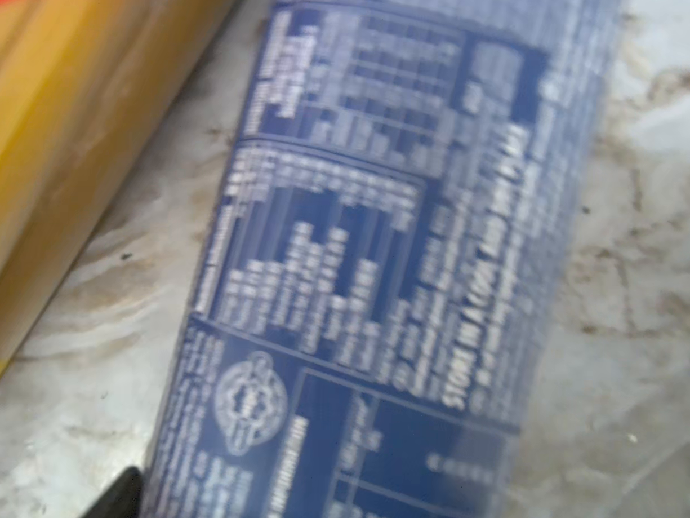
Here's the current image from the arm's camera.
- Tell me if the spot at [256, 467] is nearer to the camera than 100 millimeters.
[A] Yes [B] No
- A
- When you look at this picture and think about how far things are from the camera, which would you say is nearer, the spot at [622, 441] or the spot at [403, 128]?
[A] the spot at [403, 128] [B] the spot at [622, 441]
- A
- Camera-to-spot at [584, 187] range?
[A] 114 millimeters [B] 248 millimeters
- A
